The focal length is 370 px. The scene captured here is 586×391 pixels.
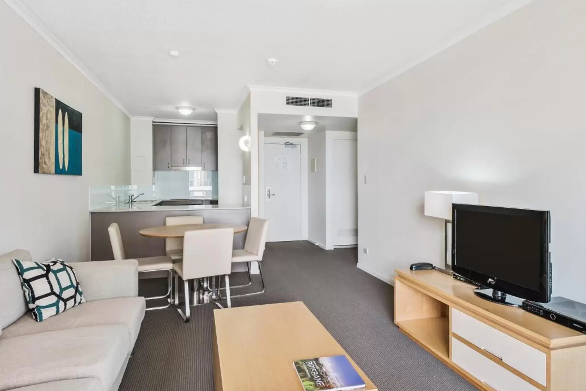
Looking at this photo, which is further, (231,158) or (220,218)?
(231,158)

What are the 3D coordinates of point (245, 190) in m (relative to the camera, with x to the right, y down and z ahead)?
(-0.75, -0.10, 6.14)

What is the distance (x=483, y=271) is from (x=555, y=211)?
586 mm

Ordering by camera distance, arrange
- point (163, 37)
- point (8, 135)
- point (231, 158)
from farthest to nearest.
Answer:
point (231, 158) > point (163, 37) > point (8, 135)

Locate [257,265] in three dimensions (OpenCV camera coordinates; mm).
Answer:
(-492, 1000, 5417)

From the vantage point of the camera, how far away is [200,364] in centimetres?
266

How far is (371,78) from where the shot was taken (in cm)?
448

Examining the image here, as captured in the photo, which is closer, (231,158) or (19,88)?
(19,88)

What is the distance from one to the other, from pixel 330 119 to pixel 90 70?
10.3ft

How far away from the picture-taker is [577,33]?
2089 mm

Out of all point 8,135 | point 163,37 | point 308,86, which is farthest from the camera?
point 308,86

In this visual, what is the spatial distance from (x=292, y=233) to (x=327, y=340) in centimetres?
571

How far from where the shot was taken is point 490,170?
9.11 ft

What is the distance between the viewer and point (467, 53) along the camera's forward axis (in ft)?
9.86

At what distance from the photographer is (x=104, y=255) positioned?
15.7 ft

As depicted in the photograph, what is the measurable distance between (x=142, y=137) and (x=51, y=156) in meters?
4.04

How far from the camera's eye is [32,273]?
2.35 meters

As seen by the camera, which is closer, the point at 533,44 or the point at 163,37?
the point at 533,44

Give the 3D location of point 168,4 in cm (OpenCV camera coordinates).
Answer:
(-87, -135, 266)

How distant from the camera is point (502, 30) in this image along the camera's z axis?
8.63 ft

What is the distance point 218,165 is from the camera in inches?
264

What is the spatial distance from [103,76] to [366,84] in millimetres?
3199

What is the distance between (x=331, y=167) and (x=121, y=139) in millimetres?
3579
